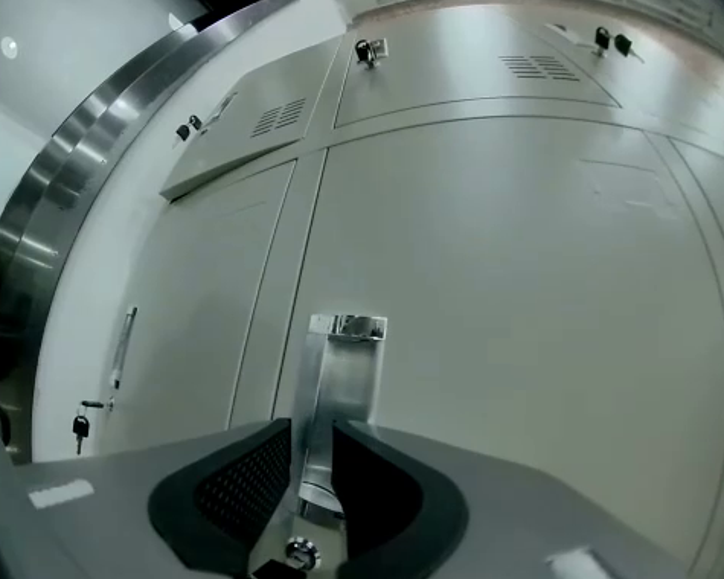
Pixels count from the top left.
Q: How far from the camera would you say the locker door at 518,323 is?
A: 9cm
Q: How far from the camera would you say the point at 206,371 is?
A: 14cm
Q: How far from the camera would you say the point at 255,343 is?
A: 13cm
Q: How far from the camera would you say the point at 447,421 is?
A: 9cm
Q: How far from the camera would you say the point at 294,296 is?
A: 14cm
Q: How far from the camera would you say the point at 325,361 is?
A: 11cm
